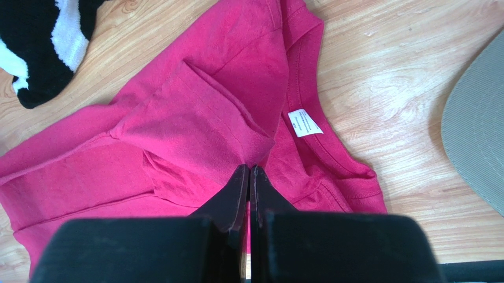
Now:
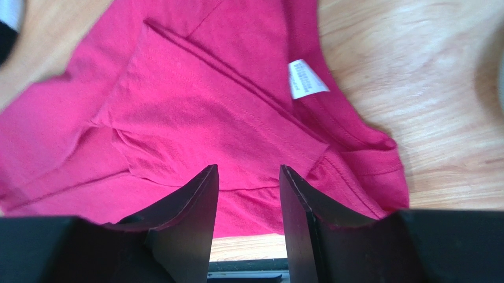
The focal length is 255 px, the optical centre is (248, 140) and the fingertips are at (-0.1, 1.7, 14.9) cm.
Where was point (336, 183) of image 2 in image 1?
[330, 205]
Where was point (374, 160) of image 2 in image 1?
[359, 186]
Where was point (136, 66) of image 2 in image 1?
[162, 90]
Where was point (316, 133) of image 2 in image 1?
[315, 164]
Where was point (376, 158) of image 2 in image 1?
[361, 185]
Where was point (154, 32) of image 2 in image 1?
[186, 65]
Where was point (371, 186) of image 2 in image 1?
[358, 207]
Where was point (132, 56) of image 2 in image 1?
[163, 83]
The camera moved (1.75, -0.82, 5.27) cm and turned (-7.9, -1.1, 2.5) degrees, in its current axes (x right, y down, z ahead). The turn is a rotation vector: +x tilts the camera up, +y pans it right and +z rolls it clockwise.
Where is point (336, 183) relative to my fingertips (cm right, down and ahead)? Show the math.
In image 1: (330, 205)
Lens distortion: small
Corrected for the turn = (330, 205) rotated by (7.9, 1.1, -2.5) degrees = (335, 165)
Disparity in y = 165 - 183 = -18 px
Pixels from centre = 165 - 140 = 25 px
Depth = (focal length · move down - pixels from centre · move ahead) / disparity = (255 · (-0.82) - 25 · 5.27) / (-18) = (-209.1 - 131.75) / (-18) = -340.85 / (-18) = 18.9 cm
Right of the camera = (x - centre x) · depth / focal length = (336 - 248) · 18.9 / 255 = 6.5 cm
Down from the camera = (y - centre y) · depth / focal length = (183 - 140) · 18.9 / 255 = 3.2 cm
Offset = (right, down, depth) - fingertips = (6.5, 3.2, 18.9) - (-0.1, 1.7, 14.9) = (6.6, 1.5, 4.0) cm
Would closing now pinch that exact spot? no
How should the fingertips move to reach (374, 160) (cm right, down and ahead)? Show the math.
In image 1: (359, 186)
Lens distortion: small
Corrected for the turn = (359, 186) rotated by (7.9, 1.1, -2.5) degrees = (364, 146)
Disparity in y = 146 - 160 = -14 px
Pixels from centre = 146 - 140 = 6 px
Depth = (focal length · move down - pixels from centre · move ahead) / disparity = (255 · (-0.82) - 6 · 5.27) / (-14) = (-209.1 - 31.62) / (-14) = -240.72 / (-14) = 17.2 cm
Right of the camera = (x - centre x) · depth / focal length = (374 - 248) · 17.2 / 255 = 8.5 cm
Down from the camera = (y - centre y) · depth / focal length = (160 - 140) · 17.2 / 255 = 1.3 cm
Offset = (right, down, depth) - fingertips = (8.5, 1.3, 17.2) - (-0.1, 1.7, 14.9) = (8.6, -0.4, 2.3) cm
Would closing now pinch that exact spot? no
